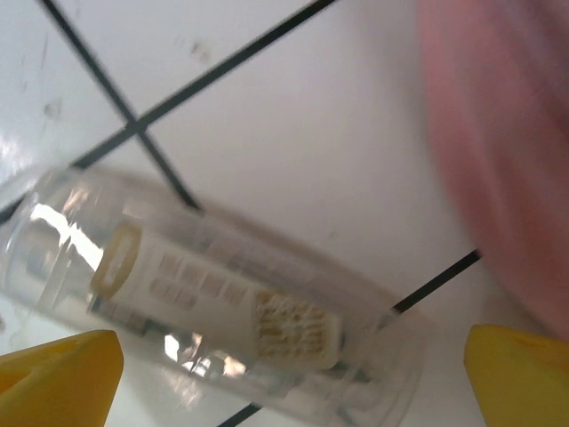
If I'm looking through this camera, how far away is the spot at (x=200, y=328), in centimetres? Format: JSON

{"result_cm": 10.3}

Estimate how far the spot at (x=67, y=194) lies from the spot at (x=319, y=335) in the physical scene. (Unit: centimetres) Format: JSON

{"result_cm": 8.8}

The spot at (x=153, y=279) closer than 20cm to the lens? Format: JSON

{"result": true}

